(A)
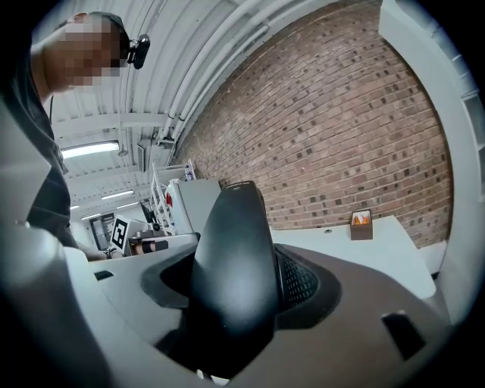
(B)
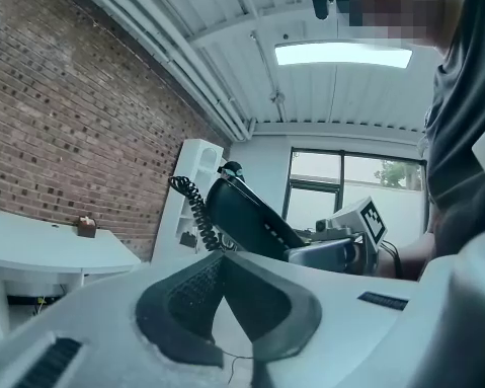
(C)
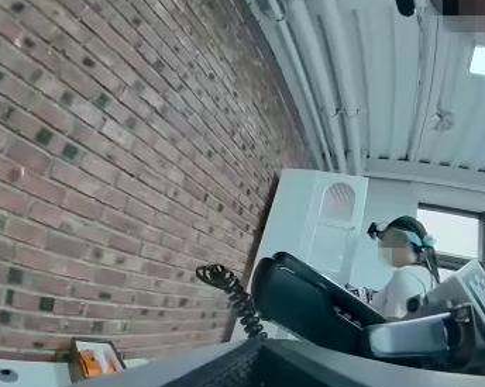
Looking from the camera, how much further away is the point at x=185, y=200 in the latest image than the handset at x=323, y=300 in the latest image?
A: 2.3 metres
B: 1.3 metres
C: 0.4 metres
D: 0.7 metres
D
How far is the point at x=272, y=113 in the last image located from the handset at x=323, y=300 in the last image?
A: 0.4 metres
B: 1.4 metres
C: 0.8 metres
B
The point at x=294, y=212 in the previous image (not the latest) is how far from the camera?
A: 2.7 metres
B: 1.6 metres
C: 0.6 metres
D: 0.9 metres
A
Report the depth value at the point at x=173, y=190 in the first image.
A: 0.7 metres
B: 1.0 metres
B
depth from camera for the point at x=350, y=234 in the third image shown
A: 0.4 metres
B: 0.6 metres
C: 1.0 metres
C
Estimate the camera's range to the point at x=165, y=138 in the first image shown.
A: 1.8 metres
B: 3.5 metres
A
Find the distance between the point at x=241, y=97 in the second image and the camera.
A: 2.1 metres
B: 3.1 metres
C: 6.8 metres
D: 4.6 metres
A
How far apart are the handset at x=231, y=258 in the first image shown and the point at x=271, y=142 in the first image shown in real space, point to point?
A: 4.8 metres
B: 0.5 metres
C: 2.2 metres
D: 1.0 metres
D
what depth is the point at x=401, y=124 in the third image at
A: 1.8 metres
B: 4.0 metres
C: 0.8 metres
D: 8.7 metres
A
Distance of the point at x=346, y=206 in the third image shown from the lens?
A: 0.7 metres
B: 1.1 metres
B
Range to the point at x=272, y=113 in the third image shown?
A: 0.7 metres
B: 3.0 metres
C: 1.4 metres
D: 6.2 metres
C
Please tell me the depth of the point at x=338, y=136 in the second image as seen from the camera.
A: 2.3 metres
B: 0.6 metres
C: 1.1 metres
A
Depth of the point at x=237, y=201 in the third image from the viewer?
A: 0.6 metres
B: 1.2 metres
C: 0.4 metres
B
